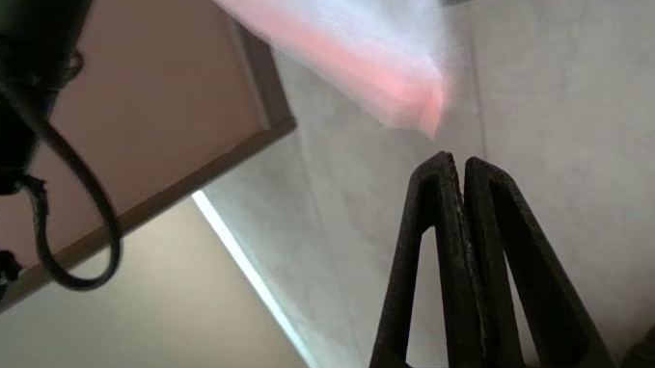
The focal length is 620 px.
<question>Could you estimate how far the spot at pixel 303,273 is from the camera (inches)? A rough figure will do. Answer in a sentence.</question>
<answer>The z-distance from the camera to the spot at pixel 303,273 is 42 inches.</answer>
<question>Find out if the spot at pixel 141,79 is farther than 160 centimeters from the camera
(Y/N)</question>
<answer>N</answer>
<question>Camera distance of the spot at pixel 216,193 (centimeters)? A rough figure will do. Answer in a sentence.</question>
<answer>The distance from the camera to the spot at pixel 216,193 is 114 centimeters.</answer>
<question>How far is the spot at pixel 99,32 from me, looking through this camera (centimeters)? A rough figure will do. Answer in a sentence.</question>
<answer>Measured from the camera, the spot at pixel 99,32 is 69 centimeters away.</answer>
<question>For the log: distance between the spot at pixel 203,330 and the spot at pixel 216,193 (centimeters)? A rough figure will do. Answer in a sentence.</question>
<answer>The straight-line distance between the spot at pixel 203,330 and the spot at pixel 216,193 is 28 centimeters.</answer>
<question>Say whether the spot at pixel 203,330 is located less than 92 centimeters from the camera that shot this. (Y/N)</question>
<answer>N</answer>
